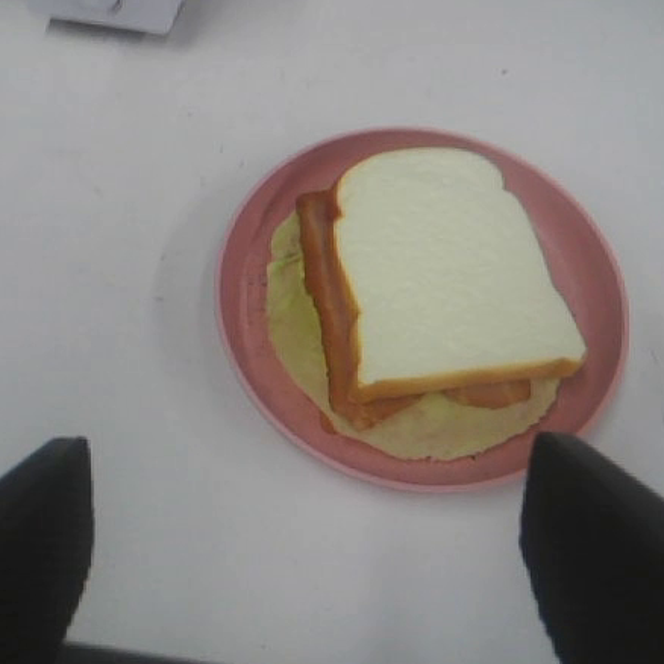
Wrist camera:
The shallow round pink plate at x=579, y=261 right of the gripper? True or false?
True

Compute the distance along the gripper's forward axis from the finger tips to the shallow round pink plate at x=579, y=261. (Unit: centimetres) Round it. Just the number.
28

